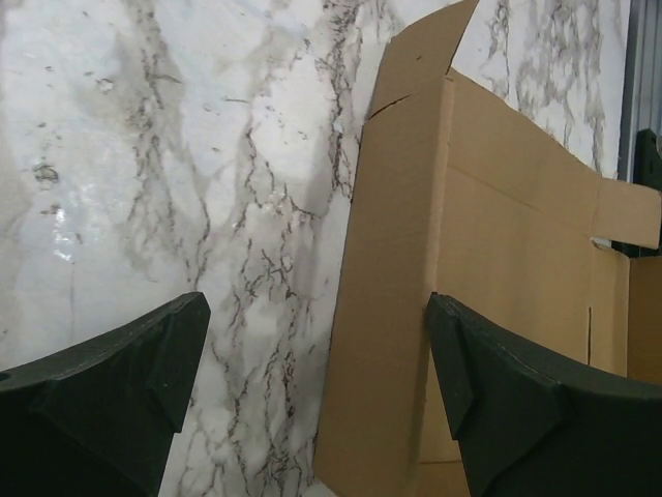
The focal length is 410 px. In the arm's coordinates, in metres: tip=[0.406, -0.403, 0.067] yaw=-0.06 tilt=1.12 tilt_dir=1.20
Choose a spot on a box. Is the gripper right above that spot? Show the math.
Box: pixel (474, 209)
Where the gripper would land: (268, 308)
Gap right in the picture ≈ 0.132 m
Gap up in the picture ≈ 0.062 m
Picture right, in the arm's axes = (cos(yaw), sin(yaw)) = (cos(-0.06), sin(-0.06)) = (0.998, -0.060)
Picture up, in the arm's axes = (-sin(yaw), cos(yaw)) = (0.060, 0.998)
Move = gap right × picture right + gap up × picture up = 0.132 × (0.998, -0.060) + 0.062 × (0.060, 0.998) = (0.135, 0.054) m
New position = tip + move = (0.406, -0.403) + (0.135, 0.054) = (0.541, -0.349) m
Length of the move = √(0.135² + 0.054²) = 0.145 m
Lined up (within 0.02 m)? 0.145 ≥ 0.02, so no
